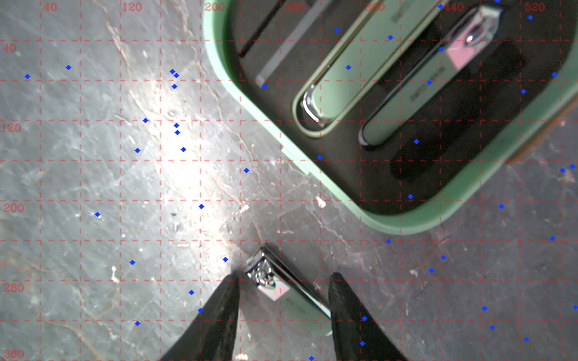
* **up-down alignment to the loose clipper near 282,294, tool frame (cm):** down: 0.2
